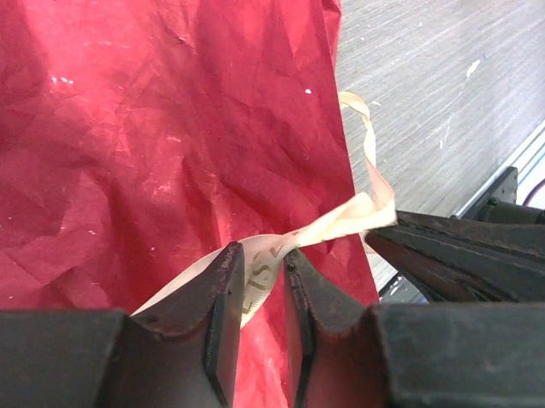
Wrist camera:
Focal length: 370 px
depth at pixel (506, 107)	46.8cm
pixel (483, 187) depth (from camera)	47.6cm
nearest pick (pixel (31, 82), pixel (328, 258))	pixel (31, 82)
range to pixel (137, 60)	13.5cm
